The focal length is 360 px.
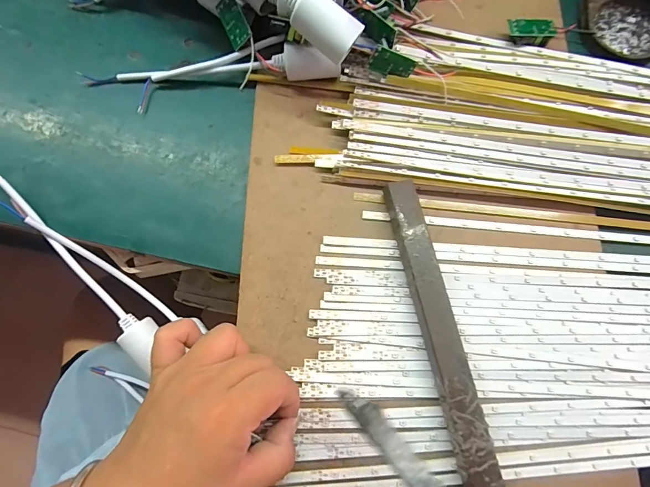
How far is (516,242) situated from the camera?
0.27 metres

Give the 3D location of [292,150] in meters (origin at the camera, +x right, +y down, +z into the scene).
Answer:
(-0.025, -0.073, 0.284)

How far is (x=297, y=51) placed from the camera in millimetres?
278

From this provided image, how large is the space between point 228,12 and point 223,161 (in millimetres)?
116

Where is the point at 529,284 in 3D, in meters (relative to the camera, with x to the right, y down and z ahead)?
(0.147, 0.030, 0.261)

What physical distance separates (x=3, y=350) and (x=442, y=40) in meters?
1.53

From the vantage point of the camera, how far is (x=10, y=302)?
1.15 m

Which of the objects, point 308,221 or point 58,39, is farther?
point 58,39

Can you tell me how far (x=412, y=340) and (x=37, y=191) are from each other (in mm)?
305

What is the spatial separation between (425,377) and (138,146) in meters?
0.28

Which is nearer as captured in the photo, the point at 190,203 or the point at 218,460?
the point at 218,460

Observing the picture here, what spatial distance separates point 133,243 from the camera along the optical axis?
26.8 cm

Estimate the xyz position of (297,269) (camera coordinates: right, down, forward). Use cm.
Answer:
(-2.0, 1.9, 26.3)

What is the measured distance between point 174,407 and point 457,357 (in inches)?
6.68

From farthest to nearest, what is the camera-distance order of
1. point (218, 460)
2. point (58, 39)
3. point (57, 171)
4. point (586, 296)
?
1. point (58, 39)
2. point (57, 171)
3. point (586, 296)
4. point (218, 460)

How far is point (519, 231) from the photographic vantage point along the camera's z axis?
270 millimetres

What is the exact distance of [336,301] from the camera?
254 mm

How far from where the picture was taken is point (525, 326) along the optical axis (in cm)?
25.4

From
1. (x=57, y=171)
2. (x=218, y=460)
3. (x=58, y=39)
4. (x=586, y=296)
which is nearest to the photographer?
(x=218, y=460)

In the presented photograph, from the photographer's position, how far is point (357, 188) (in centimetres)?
27.7

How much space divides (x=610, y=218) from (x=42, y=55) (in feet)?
1.57

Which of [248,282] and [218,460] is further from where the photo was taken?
[248,282]

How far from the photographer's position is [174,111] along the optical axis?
299mm
